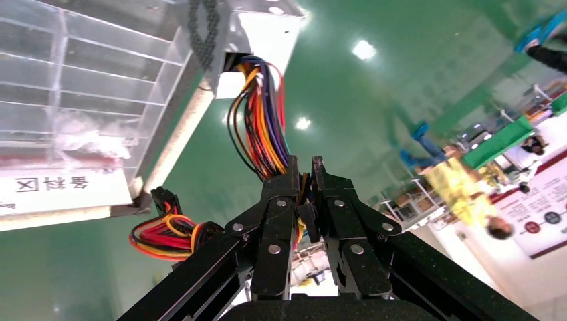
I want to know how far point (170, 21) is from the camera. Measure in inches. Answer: I'd estimate 15 in.
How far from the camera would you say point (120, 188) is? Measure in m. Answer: Close to 0.49 m.
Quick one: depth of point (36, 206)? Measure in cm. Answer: Looks like 39 cm.
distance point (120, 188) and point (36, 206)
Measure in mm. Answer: About 113 mm apart.
